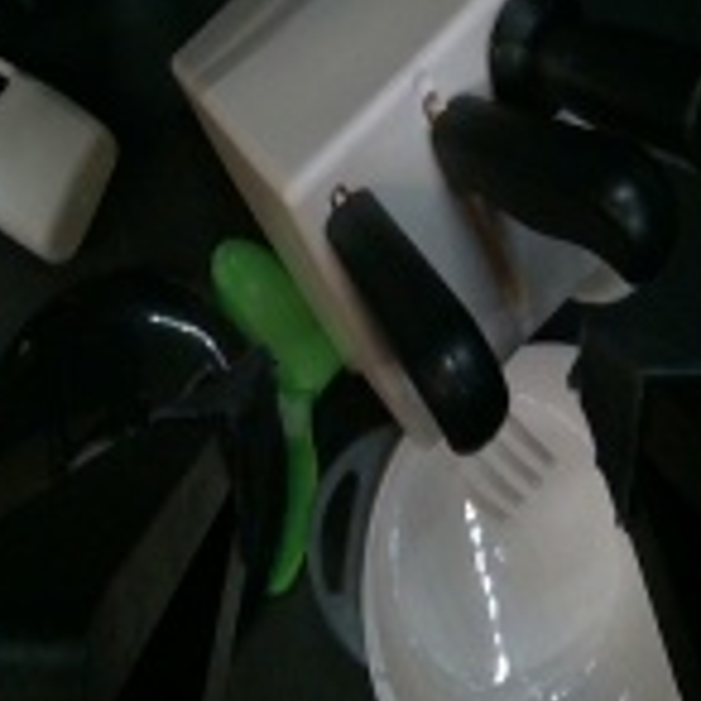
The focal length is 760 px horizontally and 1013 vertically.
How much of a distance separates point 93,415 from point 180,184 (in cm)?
7.2

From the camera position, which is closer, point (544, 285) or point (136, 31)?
point (544, 285)

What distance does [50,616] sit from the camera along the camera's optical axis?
7.5cm

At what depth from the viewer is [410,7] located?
0.177m

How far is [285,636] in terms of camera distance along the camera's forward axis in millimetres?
291

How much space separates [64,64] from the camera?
0.958ft

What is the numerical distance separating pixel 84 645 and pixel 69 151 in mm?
216

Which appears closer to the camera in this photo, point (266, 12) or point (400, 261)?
point (400, 261)

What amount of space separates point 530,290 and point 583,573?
0.449ft

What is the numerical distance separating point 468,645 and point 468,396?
0.184 m

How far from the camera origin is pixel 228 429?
116 mm

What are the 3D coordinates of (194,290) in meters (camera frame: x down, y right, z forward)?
(-0.017, -0.059, 0.287)

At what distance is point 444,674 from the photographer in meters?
0.279

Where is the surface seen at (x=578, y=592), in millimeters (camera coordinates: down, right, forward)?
(69, 87, 288)

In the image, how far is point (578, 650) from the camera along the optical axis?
28.5cm

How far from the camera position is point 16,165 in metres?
0.264

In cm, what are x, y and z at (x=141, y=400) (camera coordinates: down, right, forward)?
(1.3, -7.5, 28.0)

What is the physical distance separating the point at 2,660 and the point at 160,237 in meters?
0.228

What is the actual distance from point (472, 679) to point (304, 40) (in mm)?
183

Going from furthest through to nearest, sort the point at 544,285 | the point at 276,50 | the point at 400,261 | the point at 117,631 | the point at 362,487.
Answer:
the point at 362,487 → the point at 276,50 → the point at 544,285 → the point at 400,261 → the point at 117,631

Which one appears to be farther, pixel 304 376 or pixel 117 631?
pixel 304 376

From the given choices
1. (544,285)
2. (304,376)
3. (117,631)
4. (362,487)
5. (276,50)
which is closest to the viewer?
(117,631)

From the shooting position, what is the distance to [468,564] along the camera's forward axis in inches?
11.33
